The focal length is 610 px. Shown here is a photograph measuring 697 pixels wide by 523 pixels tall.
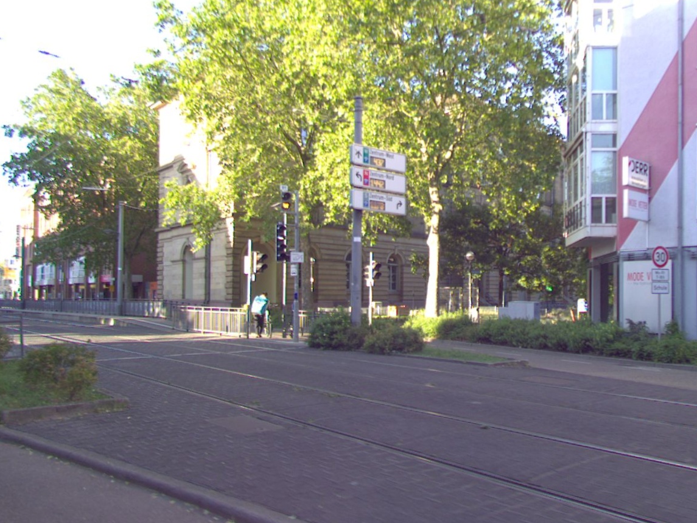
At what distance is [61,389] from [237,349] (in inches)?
428

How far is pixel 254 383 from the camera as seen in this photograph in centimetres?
1111

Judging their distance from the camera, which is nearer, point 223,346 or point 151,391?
point 151,391

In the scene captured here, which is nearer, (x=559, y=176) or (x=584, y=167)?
(x=584, y=167)

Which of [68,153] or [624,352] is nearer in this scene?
[624,352]

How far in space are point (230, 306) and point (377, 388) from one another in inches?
1133

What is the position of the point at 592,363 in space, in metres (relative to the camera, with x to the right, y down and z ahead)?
(7.05, 2.84, 16.75)

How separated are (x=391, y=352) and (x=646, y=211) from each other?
9.07m

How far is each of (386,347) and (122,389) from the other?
19.4 feet

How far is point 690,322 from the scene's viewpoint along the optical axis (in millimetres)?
16036

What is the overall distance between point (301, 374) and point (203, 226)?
22524 millimetres

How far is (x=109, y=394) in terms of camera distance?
9852mm

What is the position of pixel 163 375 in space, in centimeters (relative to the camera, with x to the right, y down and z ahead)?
(-363, 222, 1256)

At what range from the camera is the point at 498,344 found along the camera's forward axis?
65.2 ft

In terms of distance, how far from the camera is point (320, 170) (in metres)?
26.3

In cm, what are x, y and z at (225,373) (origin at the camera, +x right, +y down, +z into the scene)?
(-247, 224, 1279)

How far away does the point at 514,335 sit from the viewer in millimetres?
19599

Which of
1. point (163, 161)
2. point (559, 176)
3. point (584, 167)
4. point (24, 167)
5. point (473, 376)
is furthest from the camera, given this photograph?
point (24, 167)

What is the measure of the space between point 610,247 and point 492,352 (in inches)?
205

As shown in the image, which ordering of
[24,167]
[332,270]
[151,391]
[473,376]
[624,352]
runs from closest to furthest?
[151,391], [473,376], [624,352], [332,270], [24,167]

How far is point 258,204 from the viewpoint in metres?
33.5

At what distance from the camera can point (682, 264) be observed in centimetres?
1628

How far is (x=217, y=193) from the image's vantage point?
35.4 m
